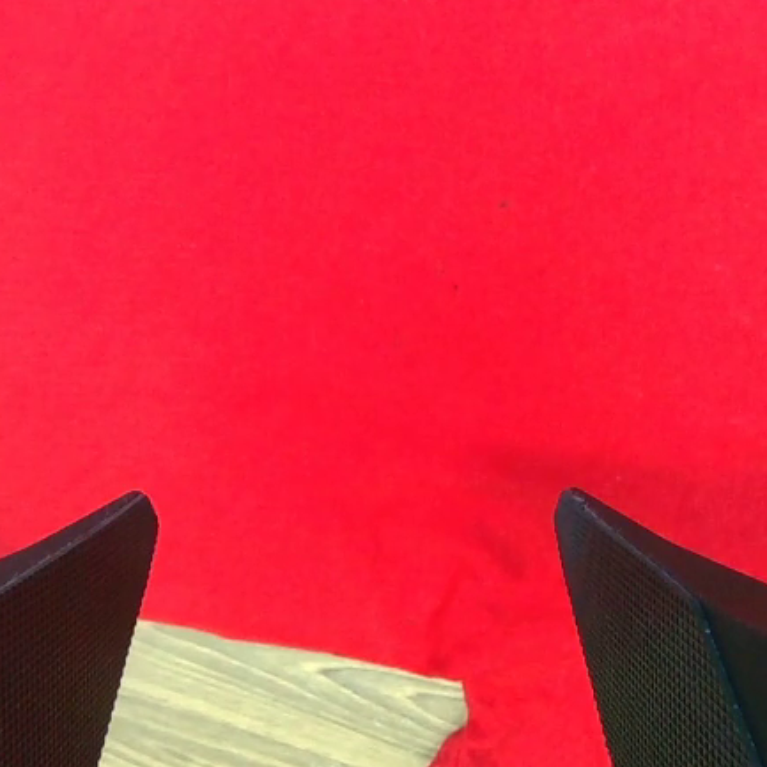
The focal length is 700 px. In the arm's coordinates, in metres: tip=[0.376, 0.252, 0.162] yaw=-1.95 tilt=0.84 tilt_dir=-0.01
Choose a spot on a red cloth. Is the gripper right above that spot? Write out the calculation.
Red cloth: at (351, 271)
Where the gripper would land: (498, 430)
Offset right in the picture ≈ -0.063 m
Offset up in the picture ≈ 0.065 m
Picture right, in the arm's axes = (cos(yaw), sin(yaw)) = (cos(-1.95), sin(-1.95)) = (-0.370, -0.929)
Picture up, in the arm's axes = (-sin(yaw), cos(yaw)) = (0.929, -0.370)
Move = offset right · picture right + offset up · picture up = -0.063 · (-0.370, -0.929) + 0.065 · (0.929, -0.370) = (0.084, 0.034) m
Goal = tip + move = (0.376, 0.252) + (0.084, 0.034) = (0.460, 0.286) m
Distance to move = √(0.084² + 0.034²) = 0.091 m
Lined up (within 0.02 m)? 0.091 ≥ 0.02, so no
